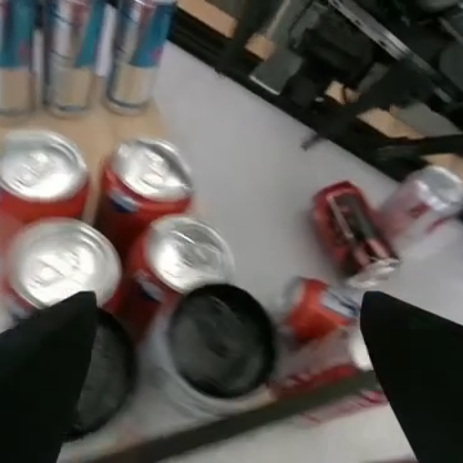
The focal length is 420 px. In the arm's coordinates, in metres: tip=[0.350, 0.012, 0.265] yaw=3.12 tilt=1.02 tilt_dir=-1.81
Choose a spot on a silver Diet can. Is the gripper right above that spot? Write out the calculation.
Silver Diet can: pixel (130, 44)
Where the gripper would land: (85, 458)
Offset right in the image ≈ -0.023 m (as if seen from straight overhead; perspective puts the point's pixel right of the landing spot)
Offset up in the image ≈ 0.331 m
Image right, in the arm's axes = (cos(yaw), sin(yaw)) = (cos(3.12), sin(3.12)) = (-1.000, 0.022)
Image up, in the arm's axes = (-sin(yaw), cos(yaw)) = (-0.022, -1.000)
Move = offset right · image right + offset up · image up = -0.023 · (-1.000, 0.022) + 0.331 · (-0.022, -1.000) = (0.016, -0.332) m
Target = tip + move = (0.350, 0.012) + (0.016, -0.332) = (0.366, -0.320) m
Distance to move = √(0.016² + (-0.332)²) = 0.332 m
Lined up (within 0.02 m)? 0.332 ≥ 0.02, so no
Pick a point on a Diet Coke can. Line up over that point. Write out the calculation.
Diet Coke can: pixel (145, 172)
Where the gripper would land: (85, 458)
Offset right in the image ≈ -0.005 m (as if seen from straight overhead; perspective puts the point's pixel right of the landing spot)
Offset up in the image ≈ 0.136 m
Image right, in the arm's axes = (cos(yaw), sin(yaw)) = (cos(3.12), sin(3.12)) = (-1.000, 0.022)
Image up, in the arm's axes = (-sin(yaw), cos(yaw)) = (-0.022, -1.000)
Move = offset right · image right + offset up · image up = -0.005 · (-1.000, 0.022) + 0.136 · (-0.022, -1.000) = (0.002, -0.136) m
Target = tip + move = (0.350, 0.012) + (0.002, -0.136) = (0.352, -0.124) m
Distance to move = √(0.002² + (-0.136)²) = 0.136 m
Lined up before the move (within 0.02 m)? 0.136 ≥ 0.02, so no
